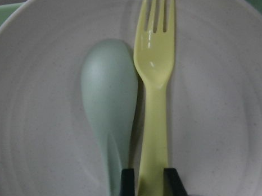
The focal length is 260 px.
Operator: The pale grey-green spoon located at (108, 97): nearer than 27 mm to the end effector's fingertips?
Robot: No.
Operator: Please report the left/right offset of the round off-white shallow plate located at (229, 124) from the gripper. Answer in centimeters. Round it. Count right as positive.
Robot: 5
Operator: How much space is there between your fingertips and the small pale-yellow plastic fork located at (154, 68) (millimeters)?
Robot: 72
